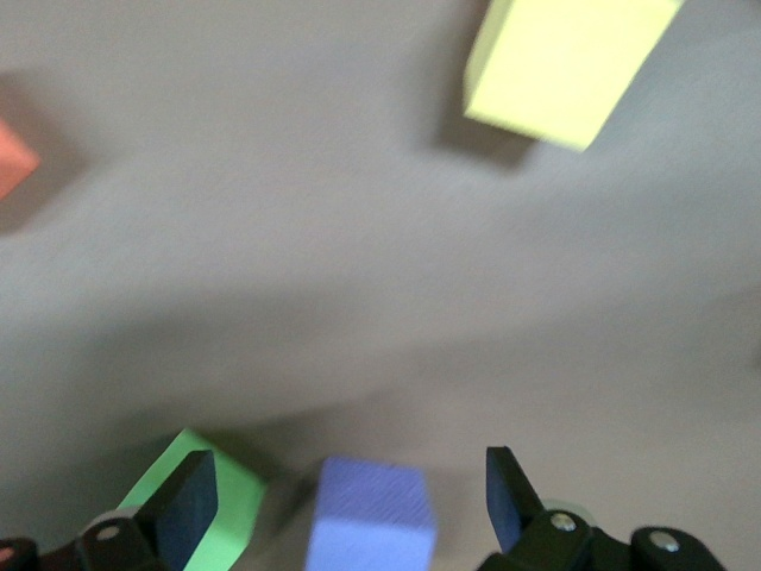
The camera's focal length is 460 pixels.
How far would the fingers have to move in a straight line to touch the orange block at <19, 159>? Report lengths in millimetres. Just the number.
226
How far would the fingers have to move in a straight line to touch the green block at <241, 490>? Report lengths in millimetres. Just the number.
126
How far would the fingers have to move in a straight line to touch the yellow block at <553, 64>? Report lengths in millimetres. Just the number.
177
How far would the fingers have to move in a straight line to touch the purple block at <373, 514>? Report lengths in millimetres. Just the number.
84
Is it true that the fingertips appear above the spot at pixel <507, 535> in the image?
yes
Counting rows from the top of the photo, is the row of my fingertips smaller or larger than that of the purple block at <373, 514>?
smaller
